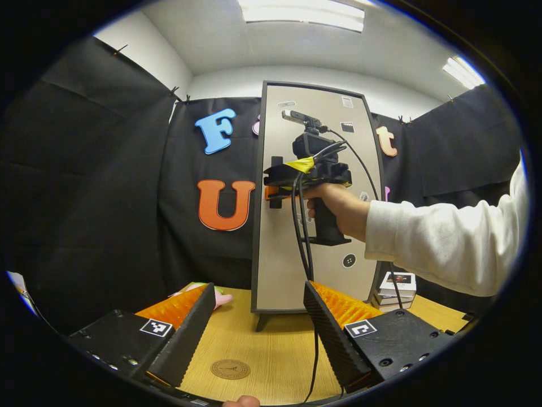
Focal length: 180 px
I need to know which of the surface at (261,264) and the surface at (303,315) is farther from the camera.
The surface at (303,315)
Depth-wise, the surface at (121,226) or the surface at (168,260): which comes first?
The surface at (121,226)
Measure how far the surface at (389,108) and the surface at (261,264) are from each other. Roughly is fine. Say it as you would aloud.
One hundred seventy-nine centimetres
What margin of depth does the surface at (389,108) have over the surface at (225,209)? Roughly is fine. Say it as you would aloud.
Twenty-eight centimetres
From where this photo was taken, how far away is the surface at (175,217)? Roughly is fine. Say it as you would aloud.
Eighty-eight centimetres
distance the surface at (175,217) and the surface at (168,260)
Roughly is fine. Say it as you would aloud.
Twenty-nine centimetres
